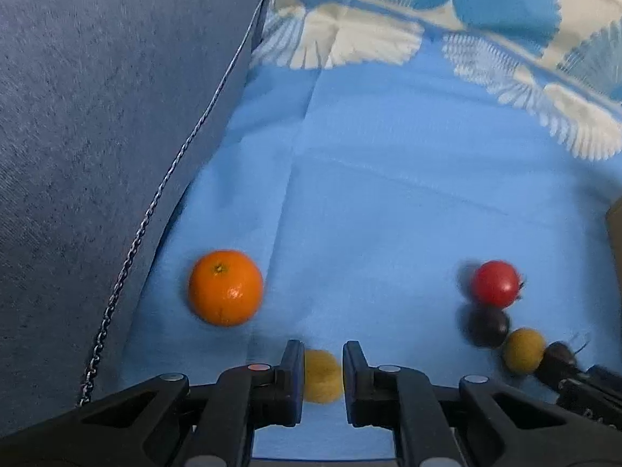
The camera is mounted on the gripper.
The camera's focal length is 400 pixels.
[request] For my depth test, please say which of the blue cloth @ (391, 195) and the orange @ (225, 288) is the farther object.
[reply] the blue cloth
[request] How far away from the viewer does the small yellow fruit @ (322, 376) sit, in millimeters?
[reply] approximately 184 mm
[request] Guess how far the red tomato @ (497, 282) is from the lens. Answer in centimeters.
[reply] approximately 23 cm
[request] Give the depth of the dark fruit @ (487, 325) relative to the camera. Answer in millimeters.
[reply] approximately 223 mm
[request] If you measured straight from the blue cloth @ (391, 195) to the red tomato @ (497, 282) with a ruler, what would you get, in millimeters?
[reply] approximately 94 mm
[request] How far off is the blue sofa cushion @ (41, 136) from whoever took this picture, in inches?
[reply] approximately 4 in
